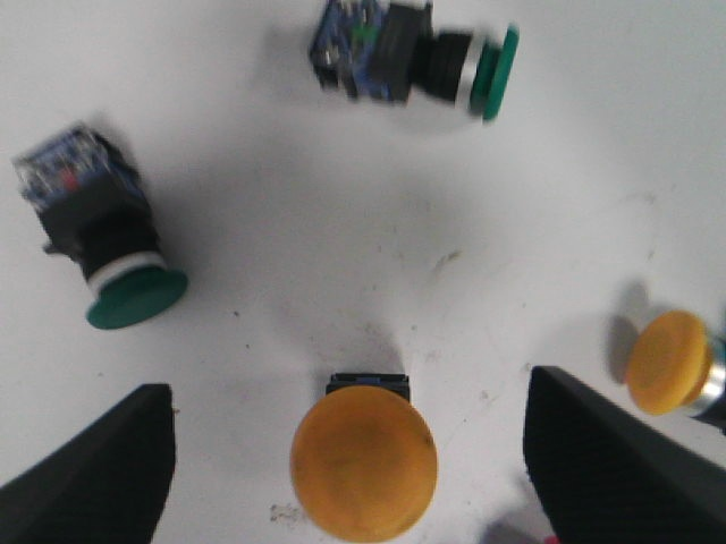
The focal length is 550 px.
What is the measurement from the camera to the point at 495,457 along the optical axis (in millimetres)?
220

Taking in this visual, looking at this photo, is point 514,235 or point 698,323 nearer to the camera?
point 698,323

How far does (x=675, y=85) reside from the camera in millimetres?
238

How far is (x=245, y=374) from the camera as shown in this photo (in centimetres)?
23.2

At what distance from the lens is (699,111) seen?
0.774ft

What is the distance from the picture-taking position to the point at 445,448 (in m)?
0.222

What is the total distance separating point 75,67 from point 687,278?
0.926ft

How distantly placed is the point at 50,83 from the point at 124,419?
22.7 centimetres

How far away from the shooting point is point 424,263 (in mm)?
234

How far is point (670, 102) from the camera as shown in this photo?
9.34 inches

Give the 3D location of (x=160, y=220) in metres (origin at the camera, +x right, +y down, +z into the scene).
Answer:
(-0.089, -0.012, 0.245)

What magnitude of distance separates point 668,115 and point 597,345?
0.102 meters

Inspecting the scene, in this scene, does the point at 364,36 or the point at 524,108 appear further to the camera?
the point at 524,108

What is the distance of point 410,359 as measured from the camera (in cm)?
22.8

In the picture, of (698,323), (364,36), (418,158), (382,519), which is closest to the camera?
(382,519)

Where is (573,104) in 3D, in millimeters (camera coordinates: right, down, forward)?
(90, -61, 240)

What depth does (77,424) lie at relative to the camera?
0.769 feet

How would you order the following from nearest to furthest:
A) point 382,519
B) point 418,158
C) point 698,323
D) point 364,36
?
point 382,519 → point 698,323 → point 364,36 → point 418,158

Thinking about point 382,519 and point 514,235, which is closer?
point 382,519

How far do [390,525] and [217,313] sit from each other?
0.407ft

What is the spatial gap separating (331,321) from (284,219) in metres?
0.049

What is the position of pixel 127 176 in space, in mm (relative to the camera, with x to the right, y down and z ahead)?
(-99, -30, 236)
